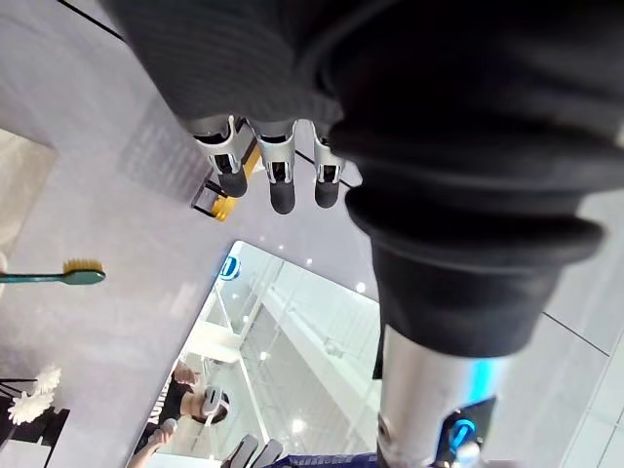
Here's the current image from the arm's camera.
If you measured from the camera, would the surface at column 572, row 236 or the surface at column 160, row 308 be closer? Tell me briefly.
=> The surface at column 572, row 236, I think.
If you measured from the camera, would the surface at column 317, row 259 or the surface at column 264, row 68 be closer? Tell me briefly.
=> The surface at column 264, row 68, I think.
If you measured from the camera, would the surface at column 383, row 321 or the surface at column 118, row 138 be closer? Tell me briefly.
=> The surface at column 383, row 321, I think.
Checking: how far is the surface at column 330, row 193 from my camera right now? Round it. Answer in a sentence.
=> Its depth is about 22 cm.
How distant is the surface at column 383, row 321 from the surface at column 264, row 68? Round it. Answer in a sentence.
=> It's about 11 cm.
